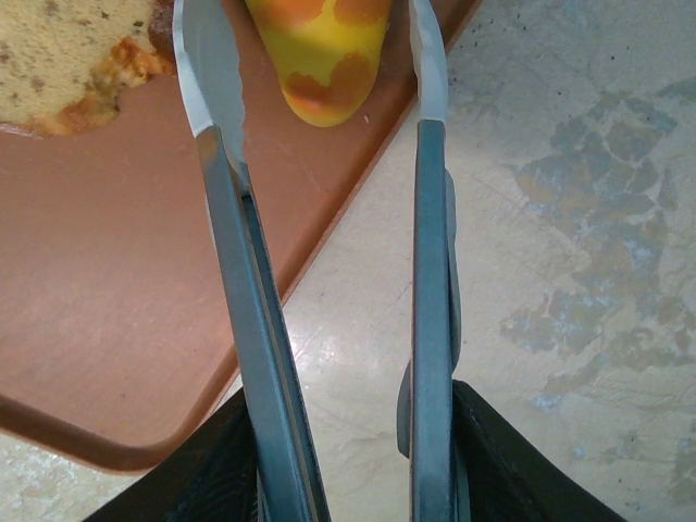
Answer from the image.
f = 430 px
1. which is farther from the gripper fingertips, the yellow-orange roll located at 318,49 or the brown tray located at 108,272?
brown tray
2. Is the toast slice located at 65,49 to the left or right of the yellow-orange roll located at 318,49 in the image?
left
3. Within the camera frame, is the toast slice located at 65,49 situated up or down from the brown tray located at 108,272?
up
